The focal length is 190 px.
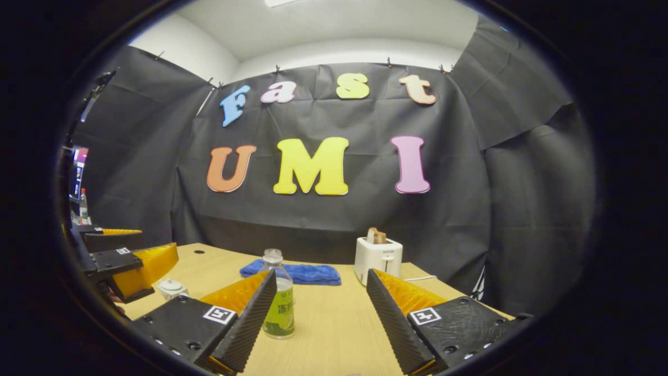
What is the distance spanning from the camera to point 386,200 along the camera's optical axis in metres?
0.754

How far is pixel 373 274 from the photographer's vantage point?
0.433ft

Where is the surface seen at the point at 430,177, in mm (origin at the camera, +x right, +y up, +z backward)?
(440, 56, -739)

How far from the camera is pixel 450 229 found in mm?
679

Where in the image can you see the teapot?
(171, 288)

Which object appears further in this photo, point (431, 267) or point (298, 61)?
point (298, 61)

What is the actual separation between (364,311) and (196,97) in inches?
76.91

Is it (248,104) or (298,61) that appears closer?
(248,104)

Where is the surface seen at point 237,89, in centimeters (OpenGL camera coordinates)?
(-79.9, 95.9, -116.1)

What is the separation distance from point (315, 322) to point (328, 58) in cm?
189.2

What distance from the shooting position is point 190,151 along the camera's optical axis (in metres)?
0.967

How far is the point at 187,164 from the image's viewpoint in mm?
931

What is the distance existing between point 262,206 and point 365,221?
1.610 ft

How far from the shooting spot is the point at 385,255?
0.495 meters

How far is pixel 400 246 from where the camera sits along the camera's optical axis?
50.3cm

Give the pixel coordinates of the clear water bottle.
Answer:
[278, 301]

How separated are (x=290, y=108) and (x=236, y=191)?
2.086 ft

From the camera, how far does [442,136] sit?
76.7 centimetres

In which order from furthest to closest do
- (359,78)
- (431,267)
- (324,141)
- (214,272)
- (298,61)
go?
(298,61) → (359,78) → (324,141) → (431,267) → (214,272)
